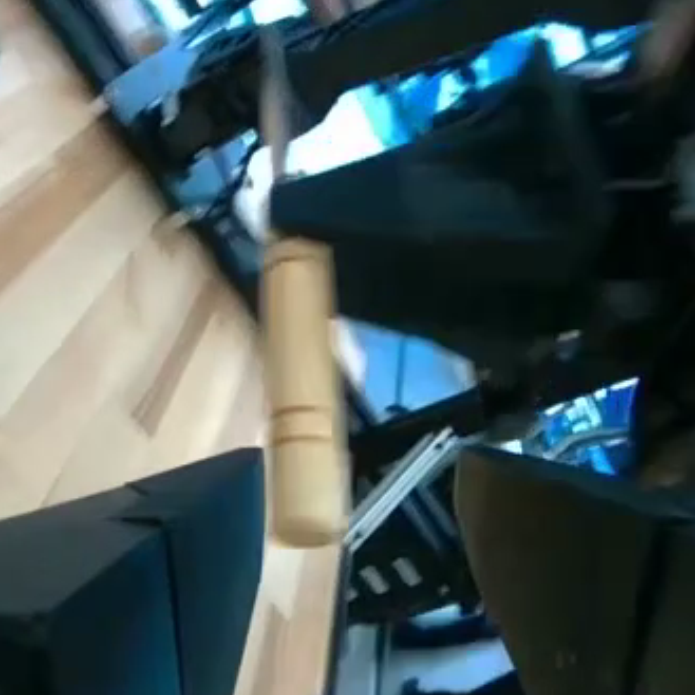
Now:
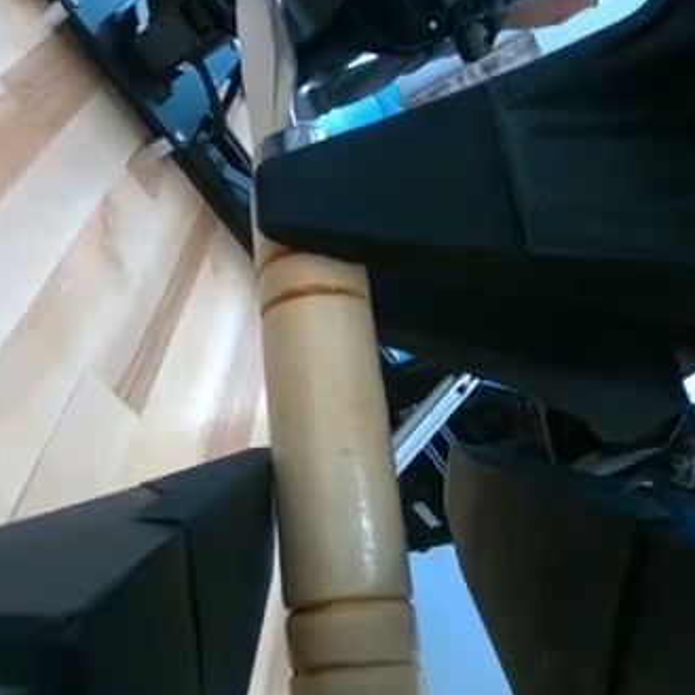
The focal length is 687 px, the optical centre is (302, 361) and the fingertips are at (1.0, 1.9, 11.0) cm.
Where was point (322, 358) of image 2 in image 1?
[296, 308]
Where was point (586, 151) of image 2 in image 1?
[453, 186]
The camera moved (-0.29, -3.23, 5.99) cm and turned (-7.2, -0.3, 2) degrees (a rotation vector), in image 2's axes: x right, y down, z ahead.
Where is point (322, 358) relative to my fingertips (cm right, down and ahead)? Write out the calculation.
In image 1: (296, 308)
Lens distortion: small
Corrected for the turn = (296, 308) rotated by (7.2, 0.3, -2) degrees = (296, 220)
Disparity in y = 220 - 358 = -138 px
Pixels from centre = 220 - 361 = -141 px
Depth = (focal length * move down - pixels from centre * move ahead) / disparity = (687 * (-3.23) - (-141) * 5.99) / (-138) = (-2219.01 - (-844.59)) / (-138) = -1374.42 / (-138) = 10.0 cm
Right of the camera = (x - centre x) * depth / focal length = (322 - 302) * 10.0 / 687 = 0.3 cm
Down from the camera = (y - centre y) * depth / focal length = (358 - 361) * 10.0 / 687 = 0.0 cm
From the fingertips = (right, down, depth) - fingertips = (0.3, 0.0, 10.0) - (1.0, 1.9, 11.0) = (-0.7, -1.9, -1.0) cm
Between the fingers? no
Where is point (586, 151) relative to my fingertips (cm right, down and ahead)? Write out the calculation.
In image 1: (453, 186)
Lens distortion: small
Corrected for the turn = (453, 186) rotated by (7.2, 0.3, -2) degrees = (455, 85)
Disparity in x = 455 - 586 = -131 px
Pixels from centre = 455 - 302 = 153 px
Depth = (focal length * move right - pixels from centre * move ahead) / disparity = (687 * (-0.29) - 153 * 5.99) / (-131) = (-199.23 - 916.47) / (-131) = -1115.7 / (-131) = 8.5 cm
Right of the camera = (x - centre x) * depth / focal length = (586 - 302) * 8.5 / 687 = 3.5 cm
Down from the camera = (y - centre y) * depth / focal length = (151 - 361) * 8.5 / 687 = -2.6 cm
From the fingertips = (right, down, depth) - fingertips = (3.5, -2.6, 8.5) - (1.0, 1.9, 11.0) = (2.5, -4.5, -2.5) cm
Between the fingers? no
